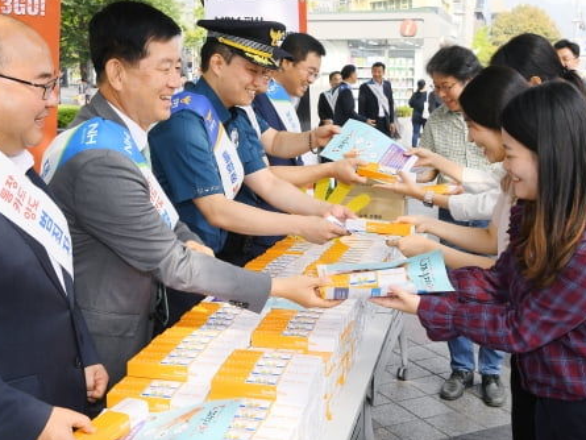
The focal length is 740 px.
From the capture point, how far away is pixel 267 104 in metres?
4.42

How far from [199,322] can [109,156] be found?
506 mm

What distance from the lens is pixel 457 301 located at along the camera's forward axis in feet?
6.56

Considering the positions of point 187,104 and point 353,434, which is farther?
point 187,104

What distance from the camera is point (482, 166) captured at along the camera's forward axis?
408cm

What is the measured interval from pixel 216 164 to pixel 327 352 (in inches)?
43.3

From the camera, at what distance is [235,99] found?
285 centimetres

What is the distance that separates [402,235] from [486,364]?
1630 mm

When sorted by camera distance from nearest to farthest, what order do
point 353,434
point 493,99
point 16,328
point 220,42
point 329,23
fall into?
point 16,328 → point 353,434 → point 493,99 → point 220,42 → point 329,23

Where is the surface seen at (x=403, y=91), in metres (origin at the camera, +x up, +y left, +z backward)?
(5.51, -4.74, -31.58)

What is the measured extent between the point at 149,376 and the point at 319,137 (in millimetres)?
2518

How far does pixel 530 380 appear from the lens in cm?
186

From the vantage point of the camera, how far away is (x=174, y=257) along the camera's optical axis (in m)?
1.97

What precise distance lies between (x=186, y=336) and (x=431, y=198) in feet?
5.92

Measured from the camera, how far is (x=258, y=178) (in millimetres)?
3233

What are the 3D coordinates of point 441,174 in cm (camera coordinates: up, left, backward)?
(26, -84, -416)

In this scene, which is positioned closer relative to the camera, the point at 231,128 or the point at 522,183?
the point at 522,183

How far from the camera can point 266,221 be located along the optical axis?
2.67m

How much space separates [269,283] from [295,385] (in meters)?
0.50

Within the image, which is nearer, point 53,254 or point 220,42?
point 53,254

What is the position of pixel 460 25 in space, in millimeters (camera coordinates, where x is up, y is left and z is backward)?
(19124, -16458, -72433)

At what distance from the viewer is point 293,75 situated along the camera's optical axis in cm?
471

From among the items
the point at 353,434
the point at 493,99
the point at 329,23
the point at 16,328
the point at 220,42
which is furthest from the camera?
the point at 329,23
